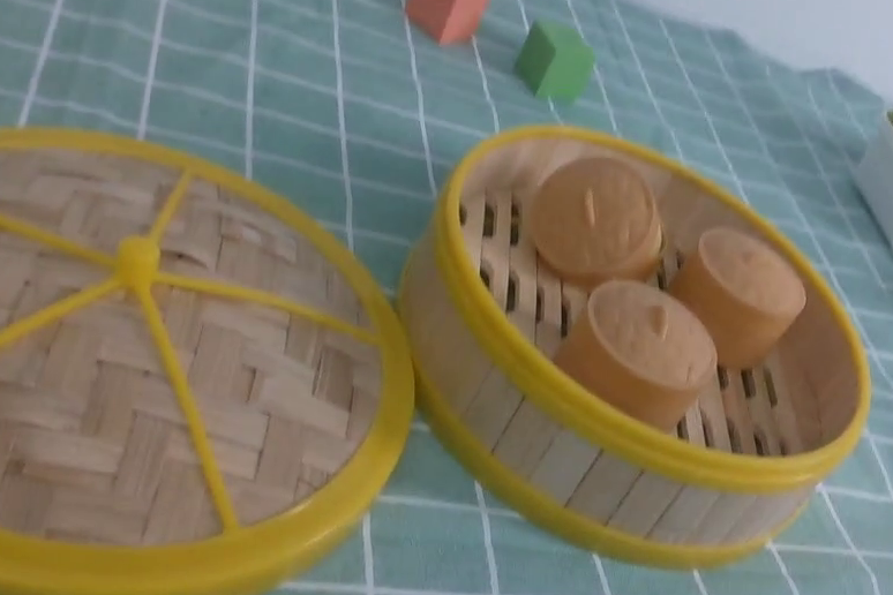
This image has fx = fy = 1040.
Prompt: The basket at (674, 499) — how wide is it in reality?
Response: 7.8 inches

Prompt: depth from camera for the basket at (674, 499)
Response: 16.2 inches

